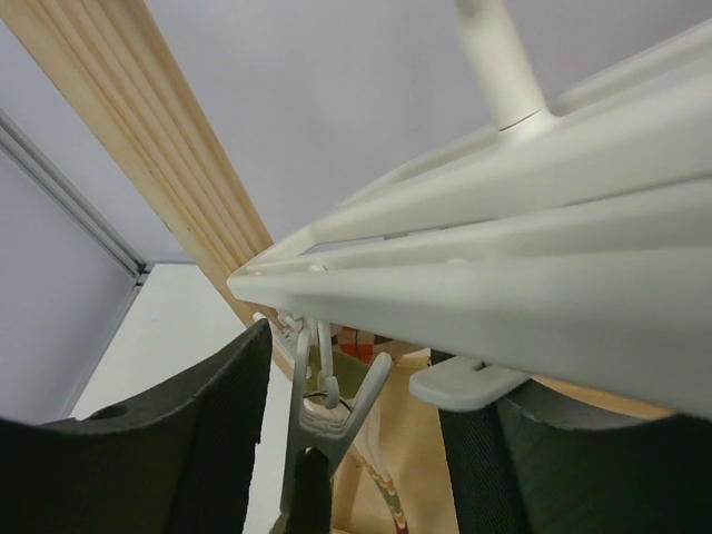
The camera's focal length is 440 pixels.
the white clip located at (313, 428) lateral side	left
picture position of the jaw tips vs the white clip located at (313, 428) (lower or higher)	higher
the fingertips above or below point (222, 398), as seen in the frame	above
